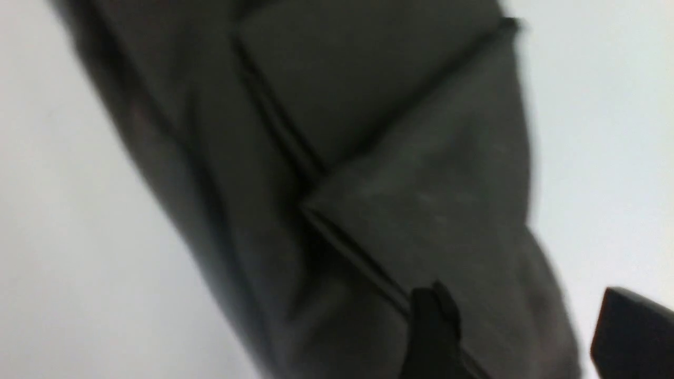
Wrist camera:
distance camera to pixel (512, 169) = 11.6 inches
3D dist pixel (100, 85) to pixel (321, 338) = 6.0 inches
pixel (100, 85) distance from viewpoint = 8.5 inches
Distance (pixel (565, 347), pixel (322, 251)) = 6.4 inches
